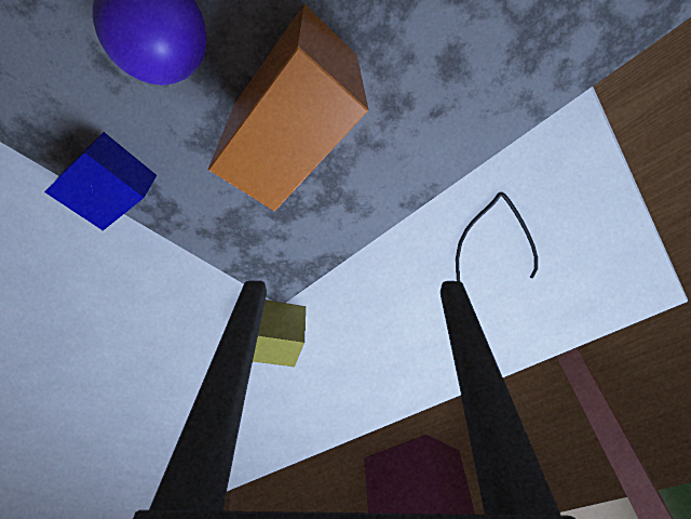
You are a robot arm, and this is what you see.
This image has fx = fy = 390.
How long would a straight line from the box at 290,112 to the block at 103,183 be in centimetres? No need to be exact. 17 cm
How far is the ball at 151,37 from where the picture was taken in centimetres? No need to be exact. 20 cm
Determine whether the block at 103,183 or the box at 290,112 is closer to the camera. The box
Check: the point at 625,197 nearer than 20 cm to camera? No
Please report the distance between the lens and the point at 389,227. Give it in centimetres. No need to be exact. 36 cm
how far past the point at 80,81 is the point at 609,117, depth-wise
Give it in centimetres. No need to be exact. 73 cm
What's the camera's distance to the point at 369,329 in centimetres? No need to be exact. 47 cm
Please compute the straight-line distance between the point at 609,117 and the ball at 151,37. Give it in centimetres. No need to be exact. 113 cm
